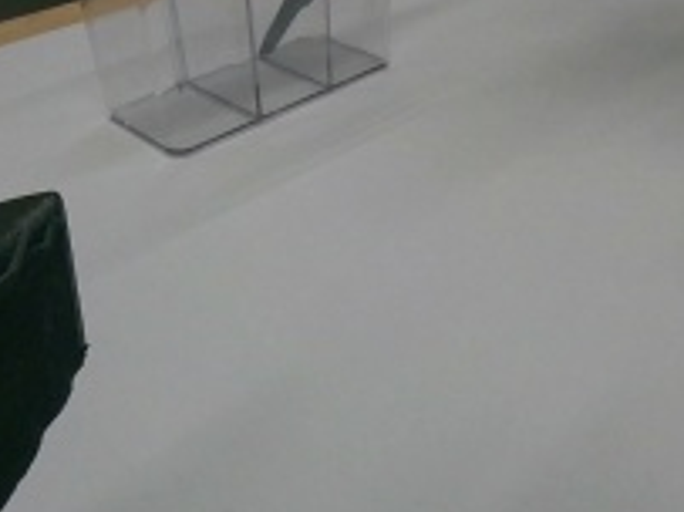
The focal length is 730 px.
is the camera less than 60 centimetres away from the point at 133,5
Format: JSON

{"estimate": true}

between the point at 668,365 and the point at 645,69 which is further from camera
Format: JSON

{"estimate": "point at 645,69"}

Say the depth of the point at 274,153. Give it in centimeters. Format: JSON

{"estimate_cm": 30.1}

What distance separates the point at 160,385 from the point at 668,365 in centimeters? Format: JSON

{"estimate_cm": 13.9}

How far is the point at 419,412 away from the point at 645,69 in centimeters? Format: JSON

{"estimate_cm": 25.2}

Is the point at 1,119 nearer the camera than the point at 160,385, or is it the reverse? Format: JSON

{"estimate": "point at 160,385"}

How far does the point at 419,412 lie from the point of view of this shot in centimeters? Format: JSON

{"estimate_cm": 18.8}

